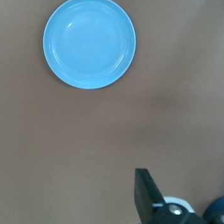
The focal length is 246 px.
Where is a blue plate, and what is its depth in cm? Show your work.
Position in the image: (89, 42)
Endpoints: (43, 42), (135, 42)
Size in pixels = 135 - 43 = 92 px
Actual size ≈ 20.1 cm
Distance from the camera = focal length · actual size / size in pixels = 246 · 20.1 / 92 = 53.7 cm
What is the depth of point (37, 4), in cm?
53.1
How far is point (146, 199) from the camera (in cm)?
12.0
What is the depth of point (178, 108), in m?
0.579
